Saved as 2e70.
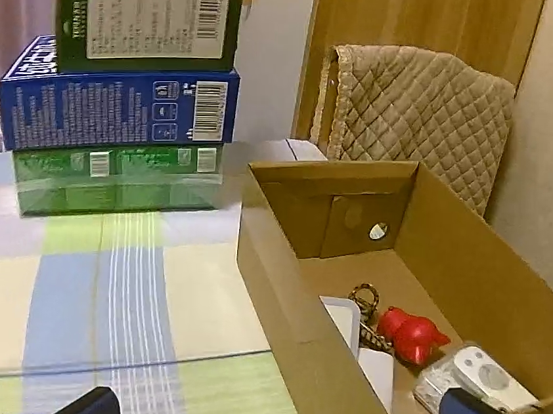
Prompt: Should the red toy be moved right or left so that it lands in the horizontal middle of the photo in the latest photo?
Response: Left

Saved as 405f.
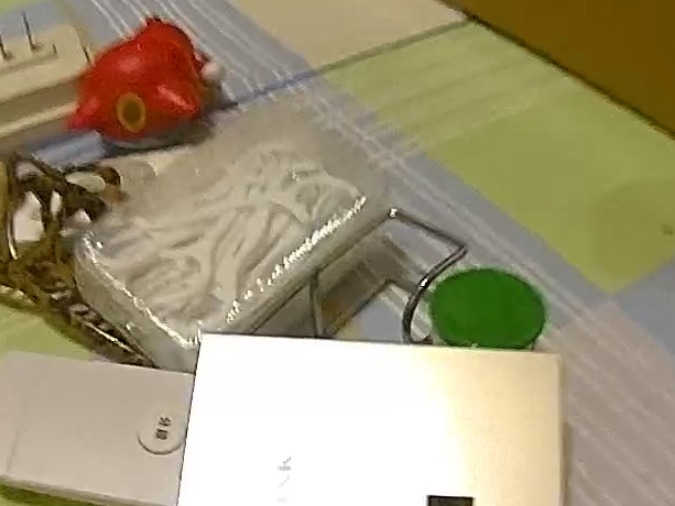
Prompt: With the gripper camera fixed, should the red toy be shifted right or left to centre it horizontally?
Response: Right

